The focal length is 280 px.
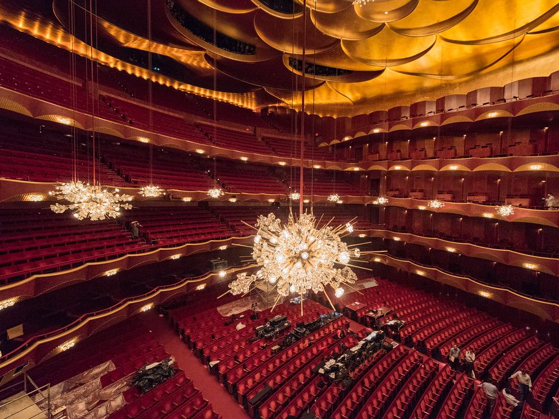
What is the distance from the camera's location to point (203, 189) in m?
13.0

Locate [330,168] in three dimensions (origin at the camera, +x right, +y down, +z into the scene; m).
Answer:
(3.21, -2.53, 17.02)

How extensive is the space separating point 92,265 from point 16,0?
9.33 metres

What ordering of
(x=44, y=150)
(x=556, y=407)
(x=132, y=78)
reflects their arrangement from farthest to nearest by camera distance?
(x=132, y=78) > (x=44, y=150) > (x=556, y=407)

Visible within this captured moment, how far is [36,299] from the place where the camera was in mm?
8734

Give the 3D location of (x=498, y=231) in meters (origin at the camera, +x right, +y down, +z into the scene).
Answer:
(10.21, 1.04, 12.38)

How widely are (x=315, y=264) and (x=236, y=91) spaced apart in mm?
15921

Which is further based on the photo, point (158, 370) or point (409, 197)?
point (409, 197)

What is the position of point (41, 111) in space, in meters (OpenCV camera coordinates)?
(-6.74, -2.78, 8.21)

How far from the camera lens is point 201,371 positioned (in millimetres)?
8475

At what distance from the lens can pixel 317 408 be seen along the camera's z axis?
6.41 meters

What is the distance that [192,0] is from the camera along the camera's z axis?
34.0 ft

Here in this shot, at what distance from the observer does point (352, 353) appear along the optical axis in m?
8.24

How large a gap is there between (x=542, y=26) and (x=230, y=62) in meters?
12.6

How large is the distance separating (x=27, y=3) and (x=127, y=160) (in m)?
5.80

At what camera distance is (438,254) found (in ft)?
47.5

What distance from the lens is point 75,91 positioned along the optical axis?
10.5 metres

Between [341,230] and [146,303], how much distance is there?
7.81m

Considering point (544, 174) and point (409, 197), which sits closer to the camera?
point (544, 174)

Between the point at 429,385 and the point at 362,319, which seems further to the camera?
the point at 362,319

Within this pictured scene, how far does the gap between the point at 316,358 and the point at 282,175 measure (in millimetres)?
12078

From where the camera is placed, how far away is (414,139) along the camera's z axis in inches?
628

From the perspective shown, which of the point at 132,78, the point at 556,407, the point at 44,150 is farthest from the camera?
the point at 132,78
